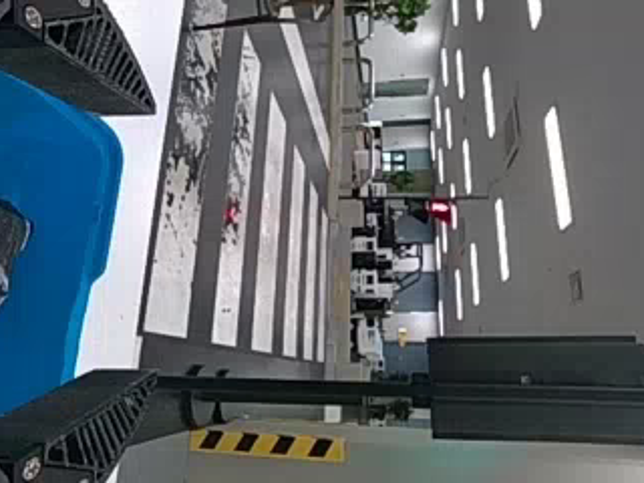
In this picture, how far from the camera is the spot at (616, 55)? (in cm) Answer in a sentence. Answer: In this image, the depth of the spot at (616, 55) is roughly 315.3 cm.
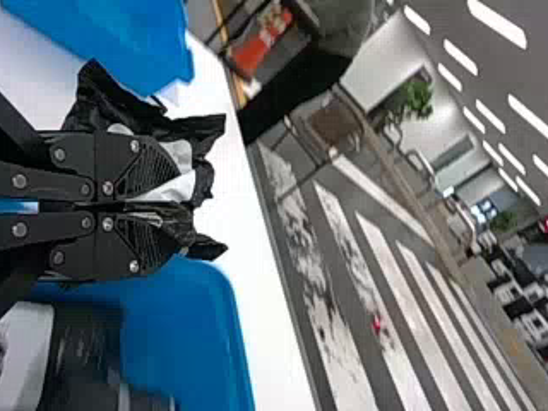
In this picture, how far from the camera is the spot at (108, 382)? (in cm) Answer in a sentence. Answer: In this image, the depth of the spot at (108, 382) is roughly 22.3 cm.
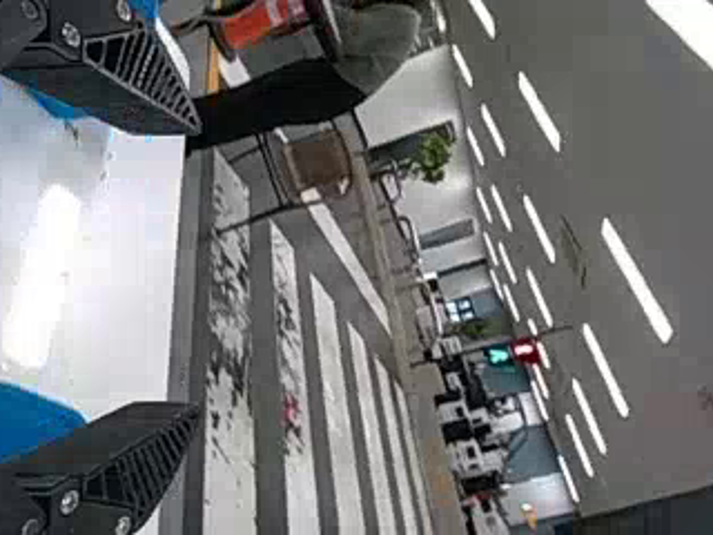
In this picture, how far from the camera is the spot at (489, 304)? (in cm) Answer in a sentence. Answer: In this image, the depth of the spot at (489, 304) is roughly 718.7 cm.
